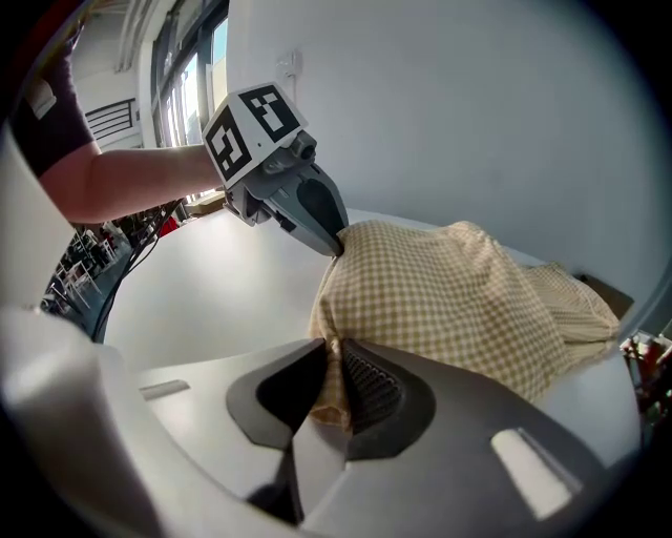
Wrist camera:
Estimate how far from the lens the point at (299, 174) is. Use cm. In this image, the depth of the point at (299, 174) is roughly 16.7 centimetres.
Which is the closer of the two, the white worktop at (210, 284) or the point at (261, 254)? Weighing the white worktop at (210, 284) against the point at (261, 254) for camera distance, the nearer is the white worktop at (210, 284).
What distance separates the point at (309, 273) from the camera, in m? The point at (309, 273) sits 0.193 metres from the camera.
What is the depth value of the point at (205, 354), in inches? The depth of the point at (205, 354) is 4.1 inches.
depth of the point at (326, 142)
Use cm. The point at (326, 142) appears at a camera distance of 42.7 centimetres.
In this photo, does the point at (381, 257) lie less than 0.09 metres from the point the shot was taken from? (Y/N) N
